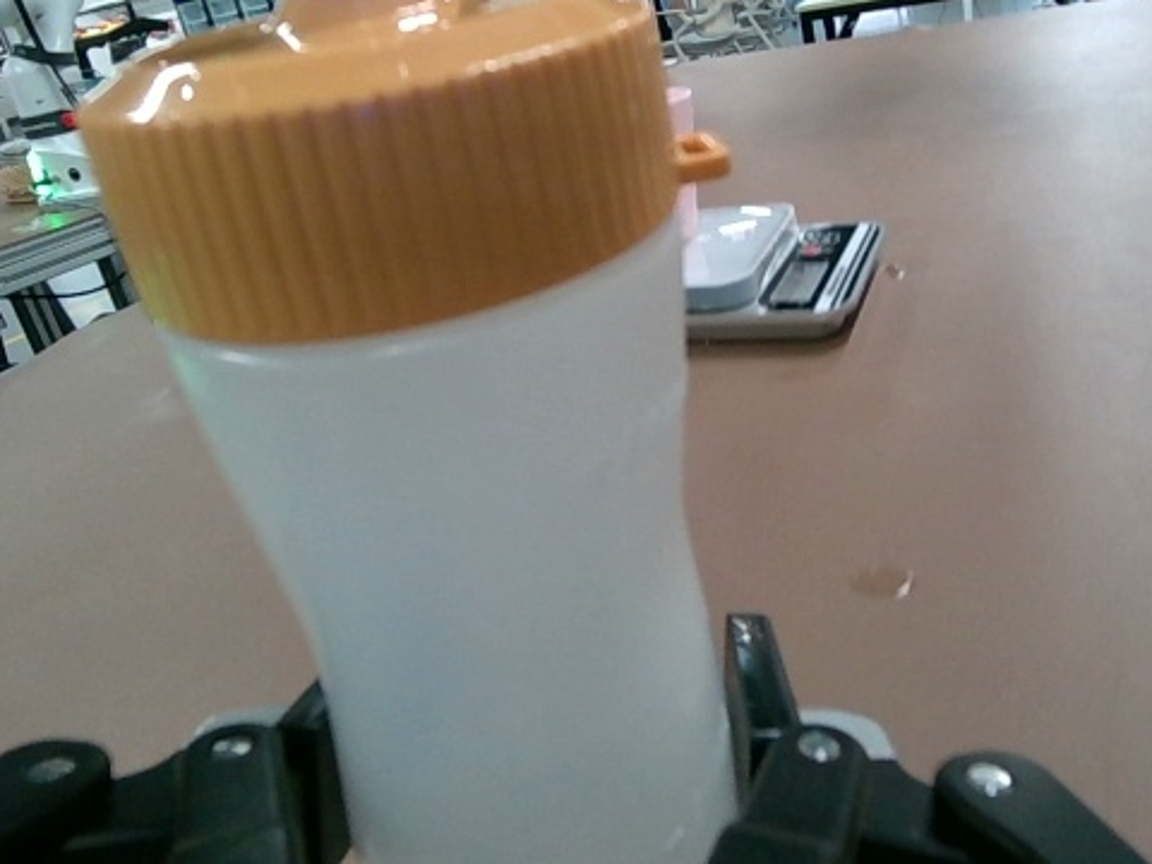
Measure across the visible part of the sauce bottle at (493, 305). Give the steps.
True size: about 5.5 cm
Edges: (198, 419), (677, 235)
Size in pixels = sqrt((677 - 198)^2 + (419 - 235)^2) = 513 px
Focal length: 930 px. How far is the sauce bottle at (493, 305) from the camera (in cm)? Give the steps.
Depth = focal length * true size / size in pixels = 930 * 5.5 / 513 = 10.0 cm
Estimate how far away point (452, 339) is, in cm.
8.9
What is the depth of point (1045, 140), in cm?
76.4
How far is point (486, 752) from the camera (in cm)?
10.9
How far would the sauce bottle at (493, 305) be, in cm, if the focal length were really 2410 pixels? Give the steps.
Depth = focal length * true size / size in pixels = 2410 * 5.5 / 513 = 25.8 cm
